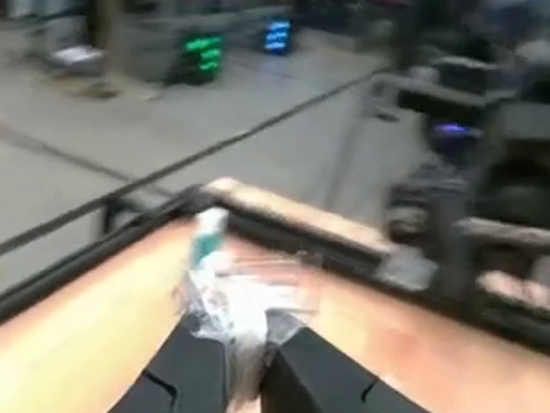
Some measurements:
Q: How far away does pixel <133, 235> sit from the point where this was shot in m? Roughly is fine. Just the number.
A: 0.7
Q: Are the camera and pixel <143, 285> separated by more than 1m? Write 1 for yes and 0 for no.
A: 0
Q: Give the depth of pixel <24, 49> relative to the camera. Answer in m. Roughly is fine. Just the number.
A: 5.4
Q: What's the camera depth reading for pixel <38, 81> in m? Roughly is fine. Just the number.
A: 4.6
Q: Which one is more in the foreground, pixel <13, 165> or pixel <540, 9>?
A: pixel <540, 9>
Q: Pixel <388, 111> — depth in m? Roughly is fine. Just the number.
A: 1.4
